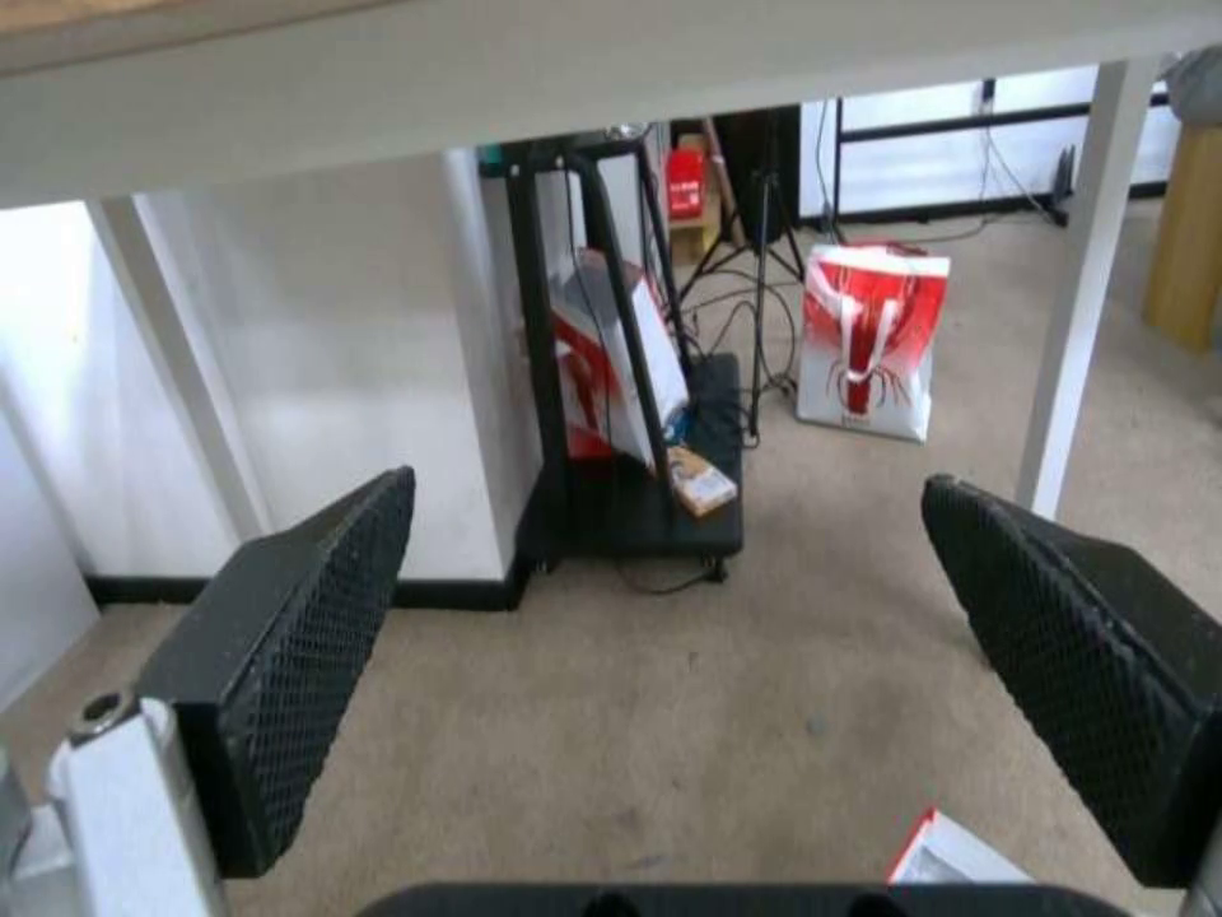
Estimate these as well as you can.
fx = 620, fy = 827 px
**What depth would a depth sensor at the camera report for the food delivery bag @ (950, 857)?**
Somewhere near 434mm.

**For this image, determine the depth of the red lobster-print bag @ (873, 336).**
I'd estimate 1306mm.

**For my lab report, what is the width of the red lobster-print bag @ (873, 336)?**
Close to 269mm.

